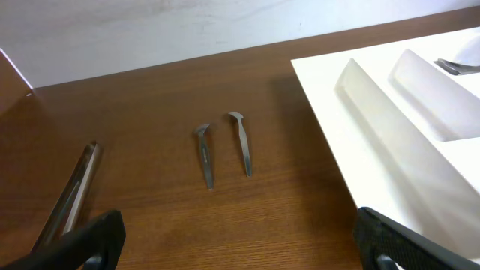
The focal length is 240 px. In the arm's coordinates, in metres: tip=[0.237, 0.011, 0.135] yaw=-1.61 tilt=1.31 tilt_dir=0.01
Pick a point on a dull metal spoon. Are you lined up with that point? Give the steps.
Dull metal spoon: pixel (200, 130)
Where the gripper would land if lowered vertically: below the picture
Error right in the picture: about -0.087 m
Error up in the picture: about 0.239 m
Picture right, in the arm's axes = (cos(yaw), sin(yaw)) = (cos(-1.61), sin(-1.61)) = (-0.039, -0.999)
Picture up, in the arm's axes = (-sin(yaw), cos(yaw)) = (0.999, -0.039)
Move = error right * picture right + error up * picture up = -0.087 * (-0.039, -0.999) + 0.239 * (0.999, -0.039) = (0.242, 0.078) m
Goal = tip + move = (0.237, 0.011) + (0.242, 0.078) = (0.479, 0.089) m
Length of the move = sqrt(0.242^2 + 0.078^2) = 0.254 m
Lined up (within 0.02 m)? 0.254 >= 0.02, so no
